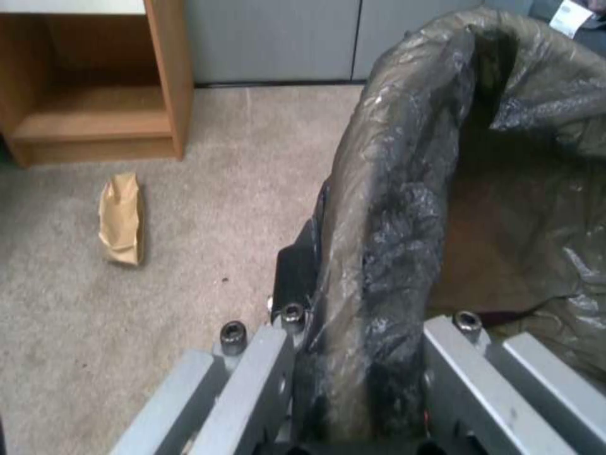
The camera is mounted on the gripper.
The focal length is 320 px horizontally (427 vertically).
Question: What is the real-world size of the brown paper located at 120,206 at its longest? Use centimeters.
Answer: 19.0

Question: Estimate the distance from the camera to the brown paper located at 120,206. Use centimeters.
Answer: 71.1

